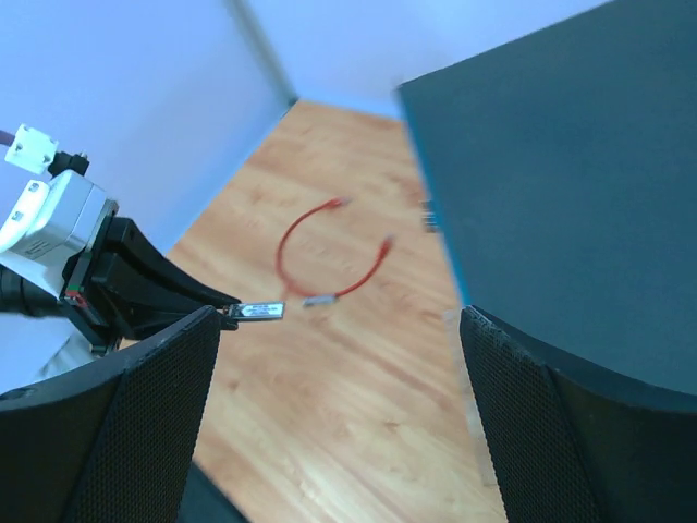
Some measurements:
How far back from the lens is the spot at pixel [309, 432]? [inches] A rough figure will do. 23 inches
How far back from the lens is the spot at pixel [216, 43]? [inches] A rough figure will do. 34 inches
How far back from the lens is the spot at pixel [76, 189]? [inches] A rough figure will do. 9 inches
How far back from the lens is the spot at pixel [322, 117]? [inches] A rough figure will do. 37 inches
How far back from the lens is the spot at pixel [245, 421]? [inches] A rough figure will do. 25 inches
